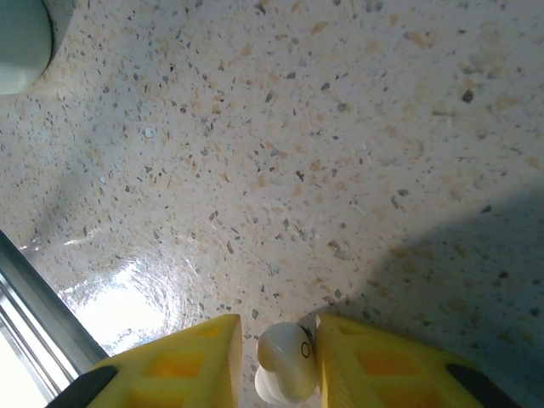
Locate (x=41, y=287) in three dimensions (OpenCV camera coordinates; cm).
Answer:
(-15.4, 5.3, 21.8)

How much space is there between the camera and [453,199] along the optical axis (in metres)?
0.067

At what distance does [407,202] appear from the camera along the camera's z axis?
0.073m

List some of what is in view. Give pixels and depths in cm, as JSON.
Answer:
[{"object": "wireless bluetooth earbuds", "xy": [286, 364], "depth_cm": 8.7}, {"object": "speckled table", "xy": [340, 153], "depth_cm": 7.9}]

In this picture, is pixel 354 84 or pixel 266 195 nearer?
pixel 354 84

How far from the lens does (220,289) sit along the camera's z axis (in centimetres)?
11.4

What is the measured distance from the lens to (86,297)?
17.8 centimetres

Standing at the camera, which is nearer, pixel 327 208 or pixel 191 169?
pixel 327 208

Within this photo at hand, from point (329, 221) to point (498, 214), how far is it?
3.6cm

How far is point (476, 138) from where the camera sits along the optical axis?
0.206ft

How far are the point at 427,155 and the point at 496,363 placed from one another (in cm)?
4.6

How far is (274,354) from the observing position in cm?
8.8

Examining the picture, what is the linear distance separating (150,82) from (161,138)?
0.062ft

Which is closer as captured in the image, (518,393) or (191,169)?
(518,393)

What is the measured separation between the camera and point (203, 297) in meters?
0.120

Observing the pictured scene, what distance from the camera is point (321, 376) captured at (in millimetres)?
87

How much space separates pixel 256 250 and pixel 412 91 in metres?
0.060

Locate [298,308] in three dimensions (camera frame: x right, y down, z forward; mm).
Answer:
(7, 29, 96)
